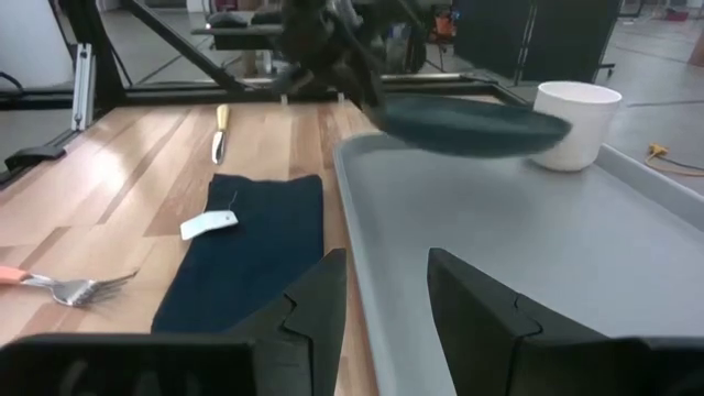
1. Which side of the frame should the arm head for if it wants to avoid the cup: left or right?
Left
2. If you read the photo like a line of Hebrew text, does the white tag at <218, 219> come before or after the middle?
After
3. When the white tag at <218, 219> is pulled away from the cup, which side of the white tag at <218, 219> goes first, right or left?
Left
